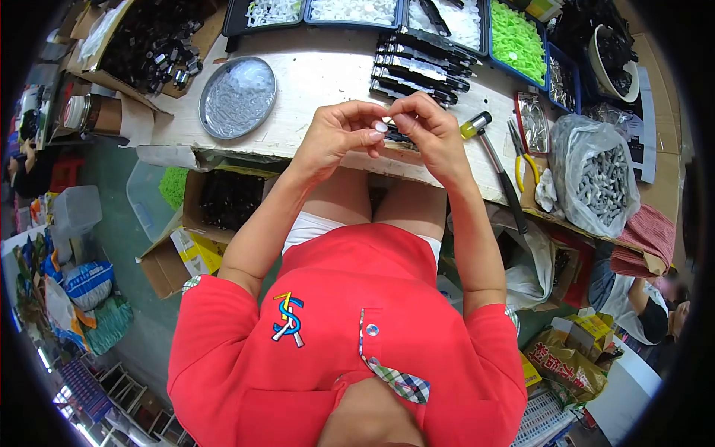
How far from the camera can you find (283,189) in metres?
0.25

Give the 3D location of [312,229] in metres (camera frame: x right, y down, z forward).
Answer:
(-0.075, 0.026, 0.458)

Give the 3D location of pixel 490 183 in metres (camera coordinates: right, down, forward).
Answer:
(0.240, -0.057, 0.338)

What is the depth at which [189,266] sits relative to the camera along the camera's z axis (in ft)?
2.16

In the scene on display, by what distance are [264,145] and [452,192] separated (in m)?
0.28

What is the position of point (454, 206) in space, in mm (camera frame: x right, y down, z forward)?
(127, -12, 258)

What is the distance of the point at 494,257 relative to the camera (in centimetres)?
26.7

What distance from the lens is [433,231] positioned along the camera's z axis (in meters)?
0.47

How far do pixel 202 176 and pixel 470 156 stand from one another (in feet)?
2.64

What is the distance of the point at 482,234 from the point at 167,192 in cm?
132.0

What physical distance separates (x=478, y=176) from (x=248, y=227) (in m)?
0.36

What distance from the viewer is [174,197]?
0.94 metres

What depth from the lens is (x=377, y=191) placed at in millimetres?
556

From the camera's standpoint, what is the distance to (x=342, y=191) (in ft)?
1.58

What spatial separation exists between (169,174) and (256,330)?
115.1cm

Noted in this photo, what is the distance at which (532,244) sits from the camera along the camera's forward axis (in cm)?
45.0

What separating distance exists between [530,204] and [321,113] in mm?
397

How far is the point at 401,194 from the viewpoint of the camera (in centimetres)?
50.9
